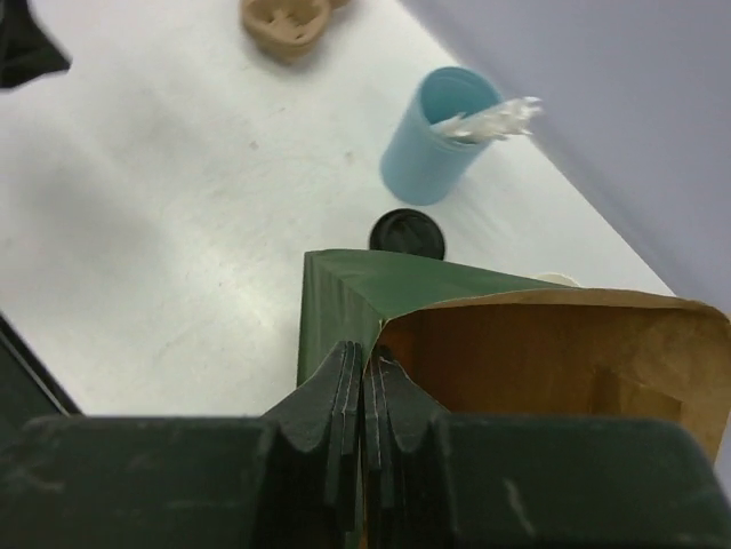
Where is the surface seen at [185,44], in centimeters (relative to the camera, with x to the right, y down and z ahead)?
(-24.4, -31.4, 61.2)

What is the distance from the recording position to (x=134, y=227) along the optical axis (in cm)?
53.2

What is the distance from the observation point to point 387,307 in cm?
12.4

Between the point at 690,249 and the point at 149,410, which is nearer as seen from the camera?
the point at 149,410

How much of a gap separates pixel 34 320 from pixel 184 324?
154 mm

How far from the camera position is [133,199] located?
54.0cm

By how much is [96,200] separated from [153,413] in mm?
258

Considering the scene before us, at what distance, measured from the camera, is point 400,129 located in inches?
21.44

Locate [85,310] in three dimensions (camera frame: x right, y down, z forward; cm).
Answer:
(-30.9, 4.2, 49.5)

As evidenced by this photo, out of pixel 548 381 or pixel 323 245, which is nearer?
pixel 548 381

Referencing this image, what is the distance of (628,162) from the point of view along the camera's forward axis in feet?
2.09

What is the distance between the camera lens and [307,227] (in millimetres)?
581

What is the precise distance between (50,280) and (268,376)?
26.5cm

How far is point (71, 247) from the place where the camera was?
0.51m

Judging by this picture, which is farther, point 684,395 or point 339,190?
point 339,190

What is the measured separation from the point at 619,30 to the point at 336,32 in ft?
1.26

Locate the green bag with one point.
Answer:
(332, 302)

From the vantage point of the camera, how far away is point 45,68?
358 millimetres
